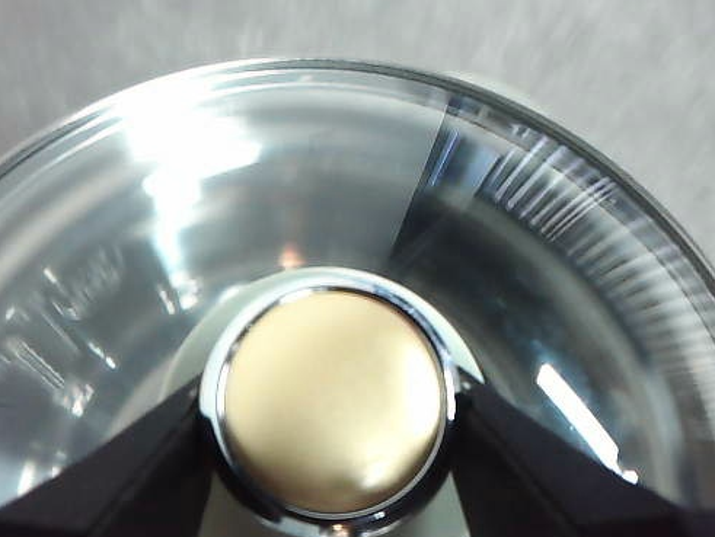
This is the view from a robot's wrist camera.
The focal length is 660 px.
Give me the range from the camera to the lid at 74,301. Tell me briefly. The estimated depth of the lid at 74,301 from the camera is 0.200m.
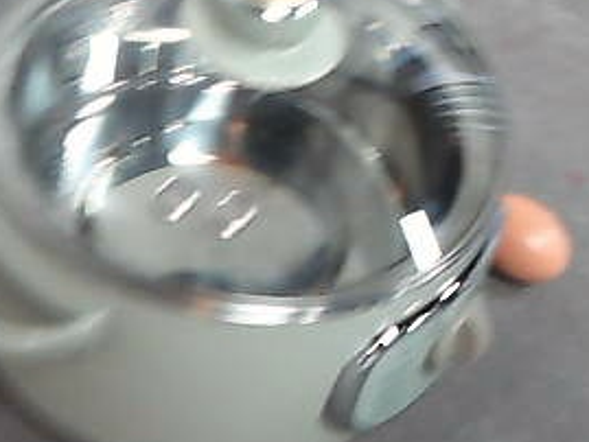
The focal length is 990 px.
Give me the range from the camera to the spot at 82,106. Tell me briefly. The estimated depth of the spot at 82,106 from the camera is 0.468m.
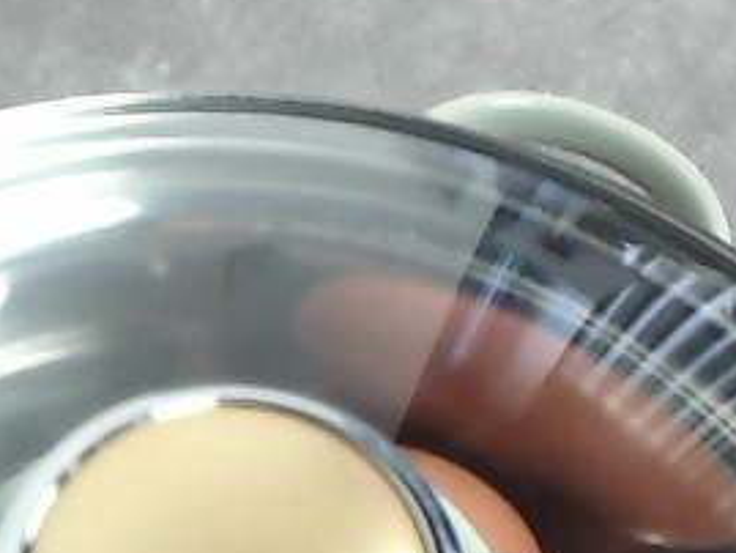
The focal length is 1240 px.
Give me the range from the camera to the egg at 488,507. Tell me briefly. The estimated depth of the egg at 488,507 from the camera is 0.228m.
